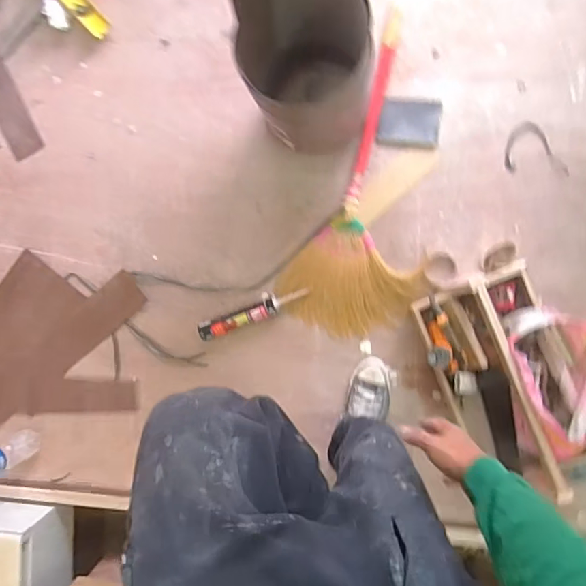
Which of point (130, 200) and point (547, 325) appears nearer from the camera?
point (547, 325)

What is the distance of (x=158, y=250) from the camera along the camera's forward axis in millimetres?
1300

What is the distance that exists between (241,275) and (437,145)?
0.576m

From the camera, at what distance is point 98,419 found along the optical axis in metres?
1.358

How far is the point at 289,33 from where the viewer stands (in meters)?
1.009

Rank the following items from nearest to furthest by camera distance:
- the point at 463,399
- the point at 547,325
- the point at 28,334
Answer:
1. the point at 547,325
2. the point at 463,399
3. the point at 28,334

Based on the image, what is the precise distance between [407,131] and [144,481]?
96.3 centimetres

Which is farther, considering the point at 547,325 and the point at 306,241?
the point at 306,241

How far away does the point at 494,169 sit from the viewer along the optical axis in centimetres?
120.0

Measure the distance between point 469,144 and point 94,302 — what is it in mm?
1033

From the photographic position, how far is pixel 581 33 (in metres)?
1.139

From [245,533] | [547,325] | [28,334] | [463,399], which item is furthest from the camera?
[28,334]

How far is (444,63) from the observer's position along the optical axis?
1.193 m

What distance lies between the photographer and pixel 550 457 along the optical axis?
1035 mm

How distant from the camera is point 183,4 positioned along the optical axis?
1.226 metres

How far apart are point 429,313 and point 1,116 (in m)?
1.205

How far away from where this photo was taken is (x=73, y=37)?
4.124ft

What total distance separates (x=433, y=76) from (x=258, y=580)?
1.118 metres

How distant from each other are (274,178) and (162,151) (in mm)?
298

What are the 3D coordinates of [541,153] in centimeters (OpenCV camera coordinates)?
(58.3, -32.7, 116.9)

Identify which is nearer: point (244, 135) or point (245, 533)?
point (245, 533)

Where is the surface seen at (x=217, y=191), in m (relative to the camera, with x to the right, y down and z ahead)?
(-0.194, -0.260, 1.282)

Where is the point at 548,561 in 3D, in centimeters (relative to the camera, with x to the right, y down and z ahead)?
(22.5, 23.6, 43.9)
